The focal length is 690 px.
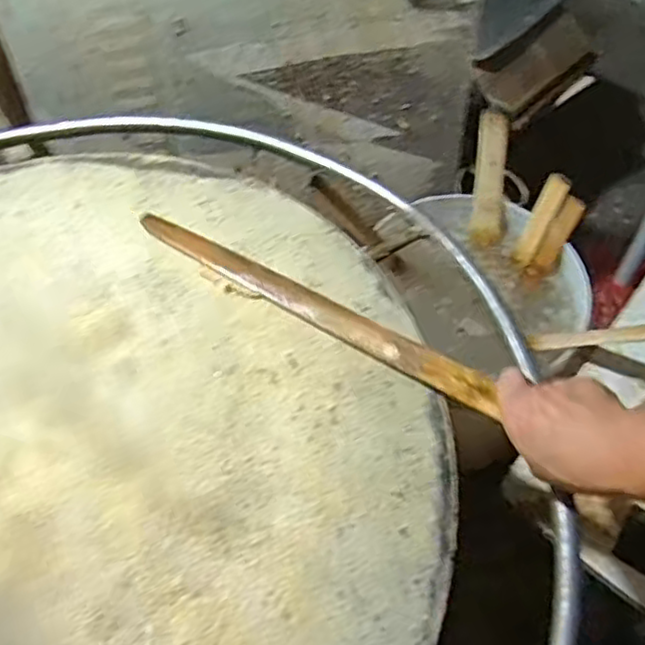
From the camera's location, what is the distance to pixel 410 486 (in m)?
0.544

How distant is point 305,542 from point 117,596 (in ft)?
0.431

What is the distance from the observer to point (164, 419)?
569 millimetres

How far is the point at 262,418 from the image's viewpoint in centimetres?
56.7

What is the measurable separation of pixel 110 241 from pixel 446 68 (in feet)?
1.730

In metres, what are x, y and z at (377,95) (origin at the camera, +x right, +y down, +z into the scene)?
(0.077, -0.319, 0.942)

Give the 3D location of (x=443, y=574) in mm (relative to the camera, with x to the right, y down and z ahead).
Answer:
(85, 174, 509)

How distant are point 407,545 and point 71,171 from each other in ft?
1.609

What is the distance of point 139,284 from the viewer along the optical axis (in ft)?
2.093

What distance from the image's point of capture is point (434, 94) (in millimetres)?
943

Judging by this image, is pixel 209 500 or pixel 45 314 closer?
pixel 209 500

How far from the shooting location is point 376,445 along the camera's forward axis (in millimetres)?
559

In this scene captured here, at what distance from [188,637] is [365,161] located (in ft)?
2.362

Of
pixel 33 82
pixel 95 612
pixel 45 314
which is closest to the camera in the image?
pixel 95 612

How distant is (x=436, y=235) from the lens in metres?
0.685

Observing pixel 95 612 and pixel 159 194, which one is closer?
pixel 95 612

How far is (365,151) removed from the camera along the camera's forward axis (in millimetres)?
1017

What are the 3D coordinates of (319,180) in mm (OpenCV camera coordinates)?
(-4, -172, 825)

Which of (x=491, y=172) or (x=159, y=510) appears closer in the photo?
(x=159, y=510)

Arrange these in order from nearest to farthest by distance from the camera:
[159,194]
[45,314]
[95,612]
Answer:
1. [95,612]
2. [45,314]
3. [159,194]

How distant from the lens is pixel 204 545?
518 mm

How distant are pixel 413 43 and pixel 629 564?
2.147 feet

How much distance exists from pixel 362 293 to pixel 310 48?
16.45 inches
